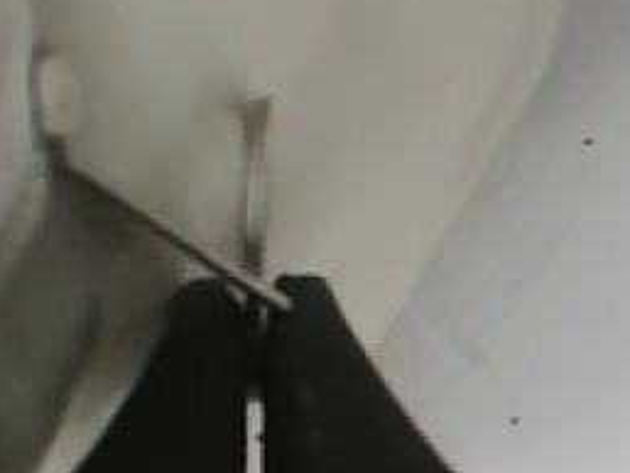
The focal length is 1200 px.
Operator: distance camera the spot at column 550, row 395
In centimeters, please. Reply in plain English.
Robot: In this image, the depth of the spot at column 550, row 395 is roughly 16.7 centimeters.
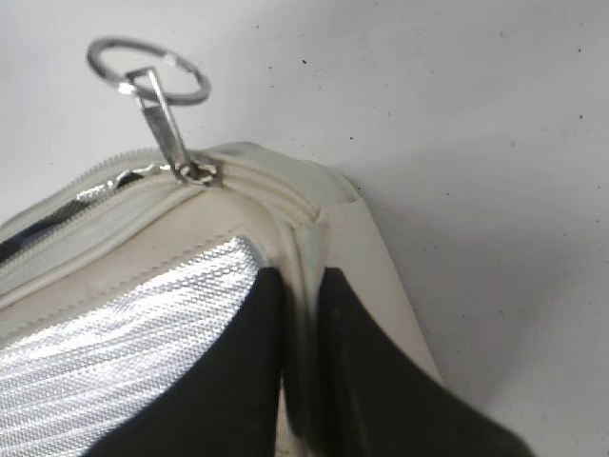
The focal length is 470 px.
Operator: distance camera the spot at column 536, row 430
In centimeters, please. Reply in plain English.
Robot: In this image, the depth of the spot at column 536, row 430 is roughly 21.1 centimeters.
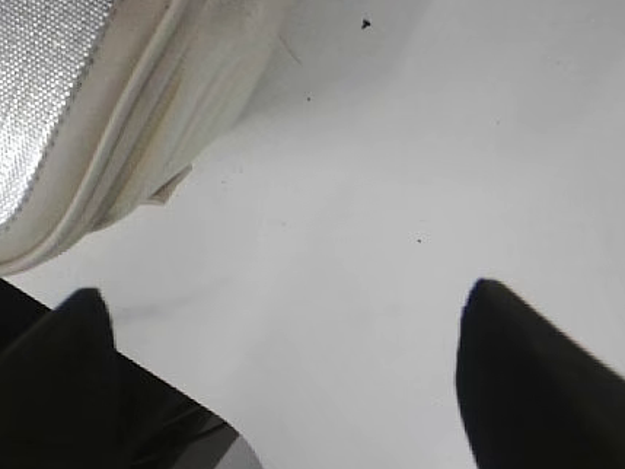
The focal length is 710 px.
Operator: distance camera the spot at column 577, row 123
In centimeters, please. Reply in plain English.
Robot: In this image, the depth of the spot at column 577, row 123 is roughly 25.0 centimeters.
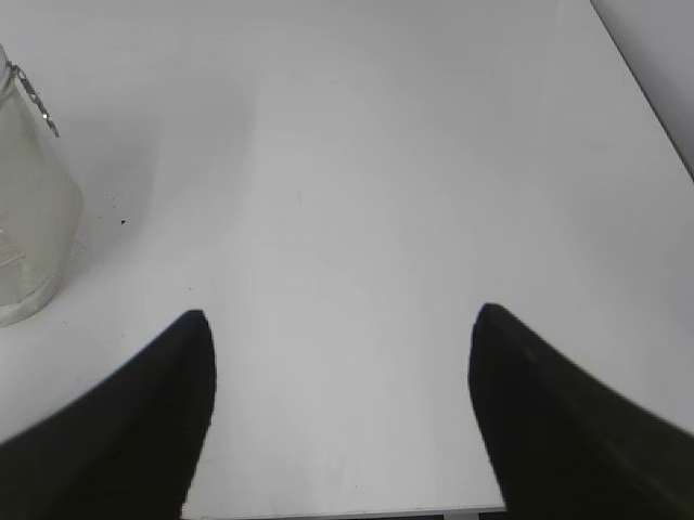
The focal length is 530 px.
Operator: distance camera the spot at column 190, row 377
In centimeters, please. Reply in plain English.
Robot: In this image, the depth of the spot at column 190, row 377 is roughly 10.3 centimeters.
